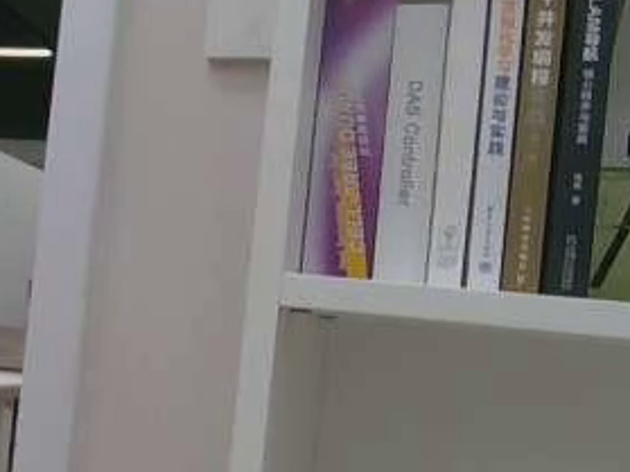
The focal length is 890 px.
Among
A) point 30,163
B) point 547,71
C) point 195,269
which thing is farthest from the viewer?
point 30,163

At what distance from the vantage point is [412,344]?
2.307 feet

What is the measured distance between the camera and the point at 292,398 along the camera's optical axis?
22.22 inches

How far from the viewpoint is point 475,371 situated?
69.6 centimetres

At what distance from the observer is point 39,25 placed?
19.894 feet

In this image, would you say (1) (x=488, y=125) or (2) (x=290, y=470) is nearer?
(1) (x=488, y=125)

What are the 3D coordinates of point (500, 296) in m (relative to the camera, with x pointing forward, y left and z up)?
(0.469, -0.091, -0.032)

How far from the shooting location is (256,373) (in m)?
0.477

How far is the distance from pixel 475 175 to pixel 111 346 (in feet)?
1.176

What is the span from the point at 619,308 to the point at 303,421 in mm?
243

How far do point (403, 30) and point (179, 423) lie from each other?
364 mm

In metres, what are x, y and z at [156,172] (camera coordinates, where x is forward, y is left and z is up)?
(0.754, 0.136, 0.054)

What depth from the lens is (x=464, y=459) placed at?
68.9cm

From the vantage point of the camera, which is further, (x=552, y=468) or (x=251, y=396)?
(x=552, y=468)

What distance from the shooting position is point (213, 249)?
2.427 feet

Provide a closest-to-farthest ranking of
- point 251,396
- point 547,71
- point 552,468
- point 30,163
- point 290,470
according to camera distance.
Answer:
point 251,396 < point 547,71 < point 290,470 < point 552,468 < point 30,163

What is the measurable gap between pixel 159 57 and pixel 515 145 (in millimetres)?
357

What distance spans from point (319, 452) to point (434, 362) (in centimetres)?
11.4

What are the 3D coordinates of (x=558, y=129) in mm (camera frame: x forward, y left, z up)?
(531, -132, 58)

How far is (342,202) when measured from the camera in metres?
0.544

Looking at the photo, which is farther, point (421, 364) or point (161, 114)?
point (161, 114)

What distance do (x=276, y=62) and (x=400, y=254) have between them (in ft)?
0.433

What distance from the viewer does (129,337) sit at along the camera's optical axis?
740mm
